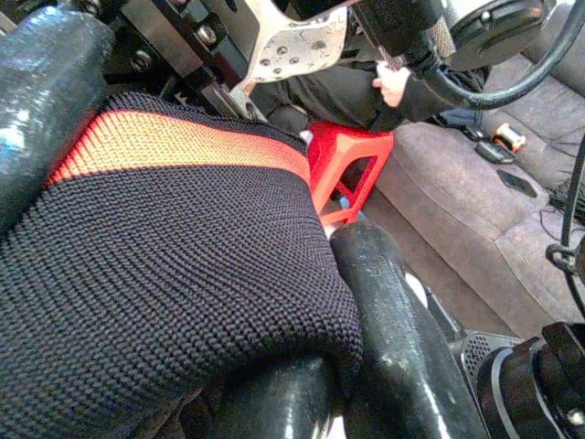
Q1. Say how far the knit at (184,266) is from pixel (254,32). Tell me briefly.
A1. Estimated: 8.4 centimetres.

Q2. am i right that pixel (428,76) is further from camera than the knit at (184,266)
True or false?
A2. True.

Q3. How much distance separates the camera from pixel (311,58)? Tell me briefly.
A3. 25.2 centimetres from the camera.

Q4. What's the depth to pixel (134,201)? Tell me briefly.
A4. It's about 6.4 centimetres away.

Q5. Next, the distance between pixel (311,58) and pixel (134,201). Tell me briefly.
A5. Best guess: 21.9 centimetres.

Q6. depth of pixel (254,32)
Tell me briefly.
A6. The camera is 11.3 centimetres from pixel (254,32).

